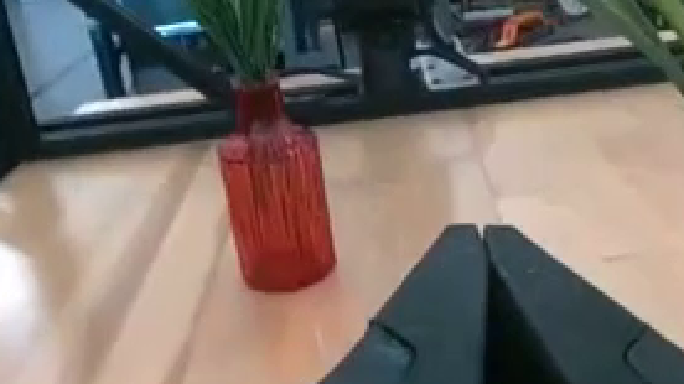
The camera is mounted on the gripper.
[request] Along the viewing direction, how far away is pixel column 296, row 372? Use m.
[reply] 0.42 m
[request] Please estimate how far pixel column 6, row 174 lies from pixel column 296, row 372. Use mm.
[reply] 459 mm
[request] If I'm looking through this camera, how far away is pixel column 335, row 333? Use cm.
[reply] 45 cm
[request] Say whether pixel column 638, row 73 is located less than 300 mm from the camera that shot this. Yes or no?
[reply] No
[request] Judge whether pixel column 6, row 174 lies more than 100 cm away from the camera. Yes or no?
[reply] No
